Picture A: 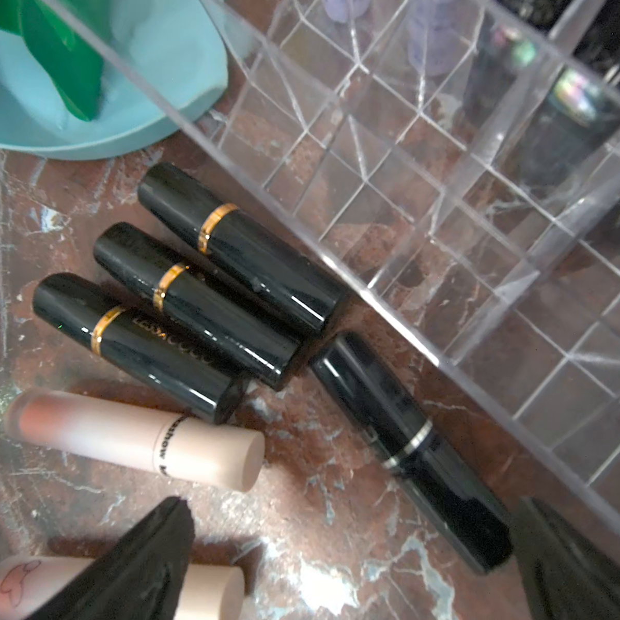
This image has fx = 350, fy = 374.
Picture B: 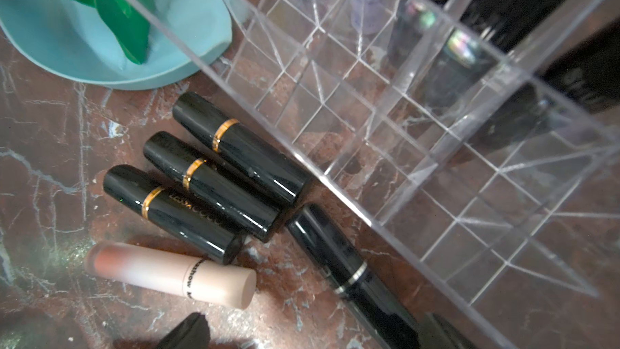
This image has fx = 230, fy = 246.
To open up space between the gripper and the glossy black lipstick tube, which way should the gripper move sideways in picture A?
right

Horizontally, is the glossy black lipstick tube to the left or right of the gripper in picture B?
left

